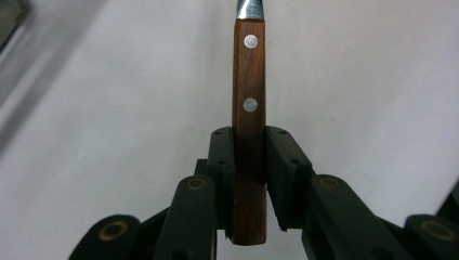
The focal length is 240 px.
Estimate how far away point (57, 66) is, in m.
0.117
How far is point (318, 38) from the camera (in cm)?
13.2
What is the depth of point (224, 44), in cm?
12.6
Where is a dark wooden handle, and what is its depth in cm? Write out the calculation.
Position in the image: (249, 120)
Opposite edges: (248, 20), (248, 244)
Size in the image = 244 - 20 = 224 px
Actual size ~ 8.3 cm
Depth = focal length * actual size / size in the image = 240 * 8.3 / 224 = 8.9 cm
